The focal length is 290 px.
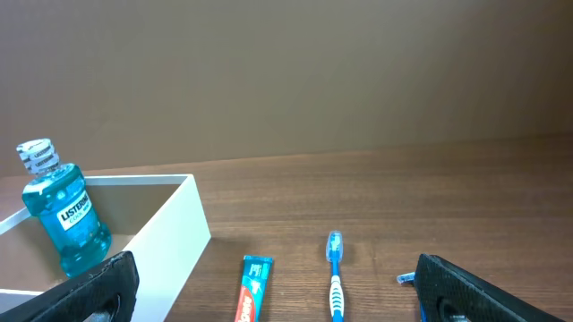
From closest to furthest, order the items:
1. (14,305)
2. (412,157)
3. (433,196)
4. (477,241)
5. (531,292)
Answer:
(14,305)
(531,292)
(477,241)
(433,196)
(412,157)

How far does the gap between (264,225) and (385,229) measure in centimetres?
16.5

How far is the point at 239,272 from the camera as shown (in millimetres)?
344

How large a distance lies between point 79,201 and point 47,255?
86mm

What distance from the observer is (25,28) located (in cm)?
54.8

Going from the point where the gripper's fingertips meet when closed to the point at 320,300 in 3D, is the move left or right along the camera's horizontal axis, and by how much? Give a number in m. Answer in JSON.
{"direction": "right", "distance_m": 0.037}

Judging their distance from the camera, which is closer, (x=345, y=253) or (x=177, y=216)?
(x=177, y=216)

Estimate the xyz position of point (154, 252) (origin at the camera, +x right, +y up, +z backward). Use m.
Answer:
(-0.125, -0.090, -0.279)

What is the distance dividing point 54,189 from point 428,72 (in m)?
0.596

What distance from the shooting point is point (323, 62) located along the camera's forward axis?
53.9 centimetres

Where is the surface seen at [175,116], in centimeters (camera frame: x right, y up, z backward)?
(-22.9, 9.1, -61.1)

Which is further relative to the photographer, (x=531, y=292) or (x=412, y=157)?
(x=412, y=157)

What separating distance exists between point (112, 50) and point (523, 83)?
77.7cm

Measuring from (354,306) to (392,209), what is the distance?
0.172m

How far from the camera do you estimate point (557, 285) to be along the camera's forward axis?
0.281 meters

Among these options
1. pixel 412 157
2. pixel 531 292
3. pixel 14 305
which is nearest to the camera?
pixel 14 305

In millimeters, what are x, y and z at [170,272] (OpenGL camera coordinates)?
(-121, -120, -308)

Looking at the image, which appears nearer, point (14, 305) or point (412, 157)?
point (14, 305)

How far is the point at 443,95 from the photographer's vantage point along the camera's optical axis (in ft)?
1.808

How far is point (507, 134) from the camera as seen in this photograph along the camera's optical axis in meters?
0.577

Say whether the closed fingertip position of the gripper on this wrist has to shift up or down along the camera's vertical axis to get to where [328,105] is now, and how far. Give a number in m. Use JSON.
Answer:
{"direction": "up", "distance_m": 0.142}

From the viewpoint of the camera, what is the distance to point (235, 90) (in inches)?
22.68

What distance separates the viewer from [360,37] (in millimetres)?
515

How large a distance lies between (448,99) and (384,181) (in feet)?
0.724

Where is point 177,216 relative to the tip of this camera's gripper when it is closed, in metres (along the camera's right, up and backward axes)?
(-0.119, -0.029, -0.230)

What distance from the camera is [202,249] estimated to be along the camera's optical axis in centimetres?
38.6

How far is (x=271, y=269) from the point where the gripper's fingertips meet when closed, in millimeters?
265
